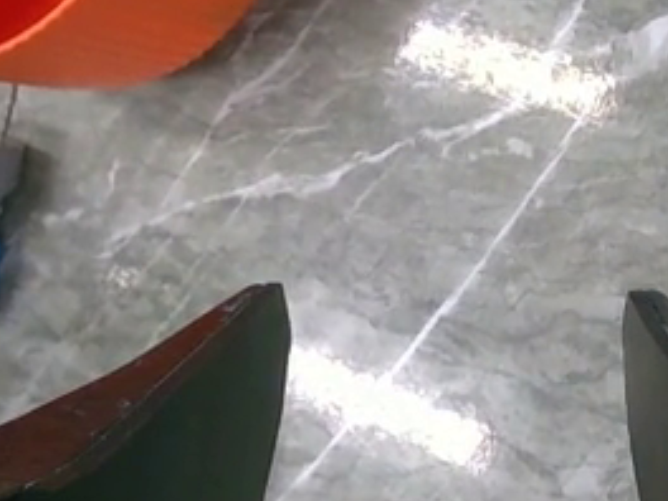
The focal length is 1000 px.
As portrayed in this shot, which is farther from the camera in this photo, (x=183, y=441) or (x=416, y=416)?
(x=416, y=416)

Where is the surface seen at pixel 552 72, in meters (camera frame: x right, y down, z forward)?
(0.069, -0.056, 0.306)

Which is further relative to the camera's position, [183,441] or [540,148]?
[540,148]

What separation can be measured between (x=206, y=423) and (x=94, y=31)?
194 mm

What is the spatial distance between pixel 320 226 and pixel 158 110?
77 millimetres

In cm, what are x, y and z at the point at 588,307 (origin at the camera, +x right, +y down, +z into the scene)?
(7.9, 1.8, 30.5)

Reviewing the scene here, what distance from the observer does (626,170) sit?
29.7 cm

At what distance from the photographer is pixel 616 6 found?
0.972ft

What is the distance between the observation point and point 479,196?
0.319 metres

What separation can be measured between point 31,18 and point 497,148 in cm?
17.1

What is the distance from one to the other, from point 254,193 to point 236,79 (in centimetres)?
4.1

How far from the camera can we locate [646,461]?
12.5cm

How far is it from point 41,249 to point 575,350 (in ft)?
0.681

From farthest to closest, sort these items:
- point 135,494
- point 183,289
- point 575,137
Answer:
point 183,289, point 575,137, point 135,494

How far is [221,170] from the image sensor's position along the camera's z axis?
1.182 ft

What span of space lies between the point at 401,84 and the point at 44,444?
0.251 m

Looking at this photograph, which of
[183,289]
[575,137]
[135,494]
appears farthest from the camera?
[183,289]

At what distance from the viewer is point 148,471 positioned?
0.098 metres

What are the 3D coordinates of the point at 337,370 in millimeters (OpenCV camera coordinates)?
(2, 40, 343)

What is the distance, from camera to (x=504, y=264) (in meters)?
0.316

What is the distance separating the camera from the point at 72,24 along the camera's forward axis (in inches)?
10.84

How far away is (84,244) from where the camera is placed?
15.25 inches
